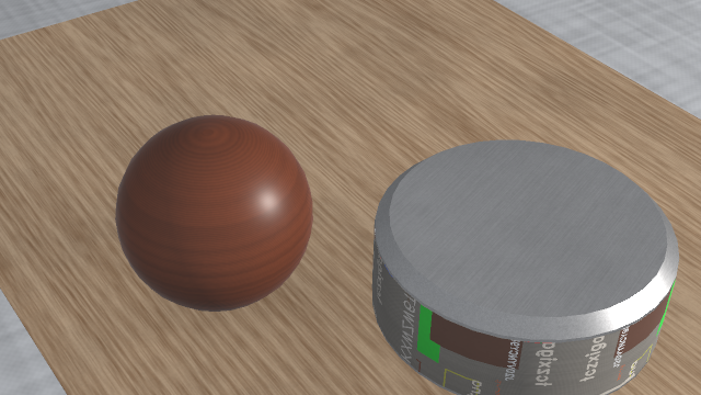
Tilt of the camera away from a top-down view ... 52°
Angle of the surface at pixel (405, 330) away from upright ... 0°
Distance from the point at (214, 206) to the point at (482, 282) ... 7.3 cm
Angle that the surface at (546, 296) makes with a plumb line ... 90°
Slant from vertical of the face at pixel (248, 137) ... 67°
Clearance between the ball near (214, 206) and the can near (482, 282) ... 1.8 cm
